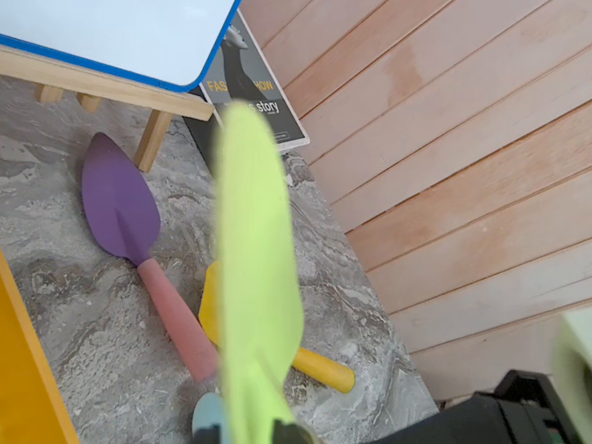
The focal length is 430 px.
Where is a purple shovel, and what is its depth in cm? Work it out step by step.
Location: (118, 202)
Endpoints: (92, 139), (178, 351)
Apparent span = √((178 - 92)² + (351 - 139)²) = 229 px
Real span ≈ 17.7 cm
Distance from the camera = focal length × real span / apparent span = 430 × 17.7 / 229 = 33.2 cm
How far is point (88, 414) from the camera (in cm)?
28.6
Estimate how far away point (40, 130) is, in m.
0.351
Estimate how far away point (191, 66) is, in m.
0.355
